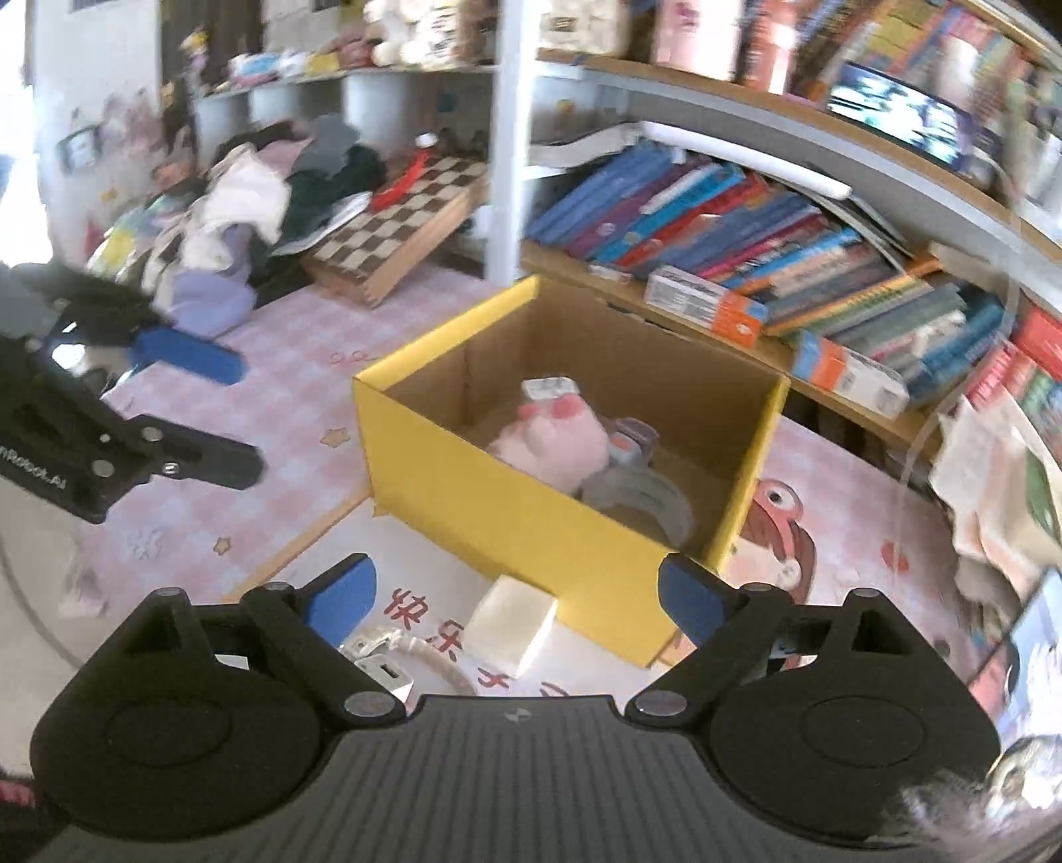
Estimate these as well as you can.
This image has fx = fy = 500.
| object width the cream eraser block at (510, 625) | 5 centimeters |
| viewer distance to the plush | 33 centimeters |
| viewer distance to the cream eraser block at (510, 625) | 28 centimeters |
